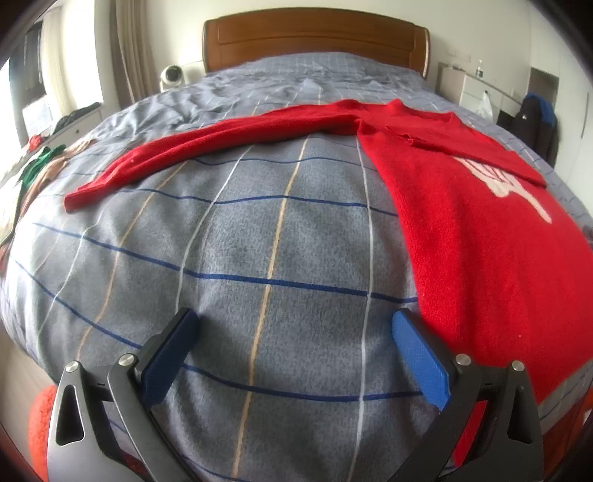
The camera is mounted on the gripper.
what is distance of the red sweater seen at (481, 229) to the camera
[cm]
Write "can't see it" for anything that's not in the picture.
approximately 11.2 cm
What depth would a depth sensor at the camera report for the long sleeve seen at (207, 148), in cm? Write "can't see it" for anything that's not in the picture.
approximately 17.8 cm
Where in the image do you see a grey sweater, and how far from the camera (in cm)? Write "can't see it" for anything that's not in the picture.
can't see it
